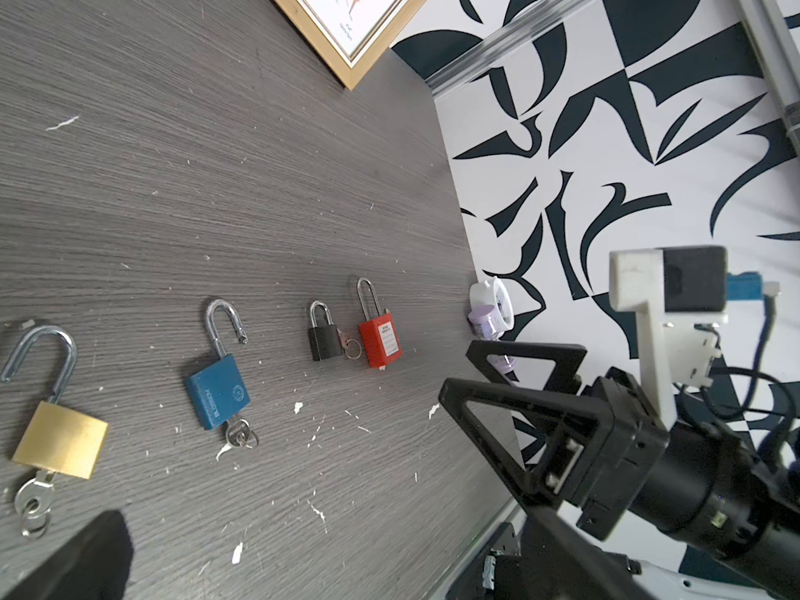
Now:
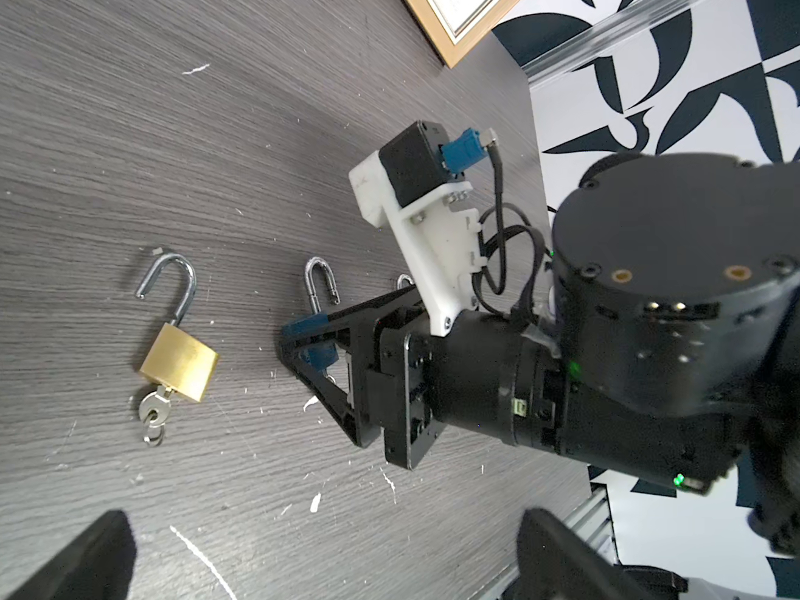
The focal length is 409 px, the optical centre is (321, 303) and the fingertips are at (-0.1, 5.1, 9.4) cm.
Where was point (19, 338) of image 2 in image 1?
out of view
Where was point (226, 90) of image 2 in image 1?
[100, 141]
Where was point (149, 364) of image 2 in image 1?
[24, 450]
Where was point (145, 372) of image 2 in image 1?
[20, 459]
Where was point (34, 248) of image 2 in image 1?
out of view
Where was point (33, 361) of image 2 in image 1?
out of view
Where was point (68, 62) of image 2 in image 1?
out of view
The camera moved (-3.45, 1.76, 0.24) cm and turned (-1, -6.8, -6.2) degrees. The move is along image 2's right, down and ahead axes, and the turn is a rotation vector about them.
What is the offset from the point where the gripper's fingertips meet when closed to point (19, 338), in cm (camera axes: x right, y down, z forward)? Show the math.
In image 1: out of view, so can't triangulate
Depth ≈ 17.3 cm
Right of the camera = (x - centre x) · depth / focal length = (19 - 321) · 17.3 / 409 = -12.8 cm
Down from the camera = (y - centre y) · depth / focal length = (338 - 303) · 17.3 / 409 = 1.5 cm
Offset = (right, down, depth) - fingertips = (-12.8, 1.5, 17.3) - (-0.1, 5.1, 9.4) = (-12.7, -3.6, 7.9) cm
Between the fingers? no
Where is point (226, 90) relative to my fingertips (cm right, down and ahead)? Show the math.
In image 1: (100, 141)
Lens distortion: small
Without the rotation = (100, 141) rotated by (1, 6.8, 6.2) degrees = (176, 122)
Shift in x = 176 - 226 = -50 px
Pixels from centre = 176 - 321 = -145 px
Depth = (focal length · move right - pixels from centre · move ahead) / shift = (409 · (-3.45) - (-145) · 0.24) / (-50) = (-1411.05 - (-34.8)) / (-50) = -1376.25 / (-50) = 27.5 cm
Right of the camera ≈ -6.5 cm
Down from the camera ≈ -13.5 cm
Offset = (right, down, depth) - fingertips = (-6.5, -13.5, 27.5) - (-0.1, 5.1, 9.4) = (-6.4, -18.6, 18.1) cm
Between the fingers? no
